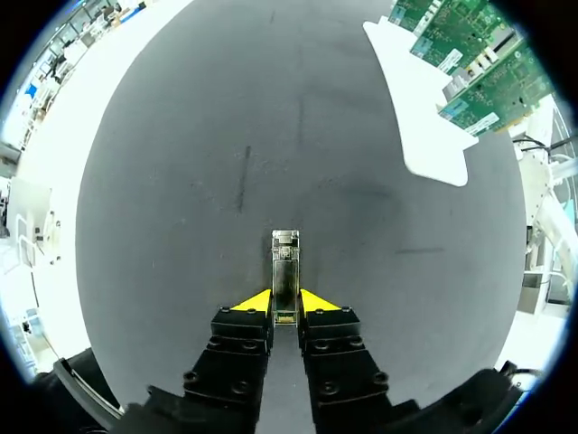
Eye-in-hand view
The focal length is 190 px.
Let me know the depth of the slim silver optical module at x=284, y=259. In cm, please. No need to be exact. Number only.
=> 10
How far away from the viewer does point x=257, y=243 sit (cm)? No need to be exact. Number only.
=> 11
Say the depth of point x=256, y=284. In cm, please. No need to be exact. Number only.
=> 11
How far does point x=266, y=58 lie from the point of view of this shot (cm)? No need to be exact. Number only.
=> 12
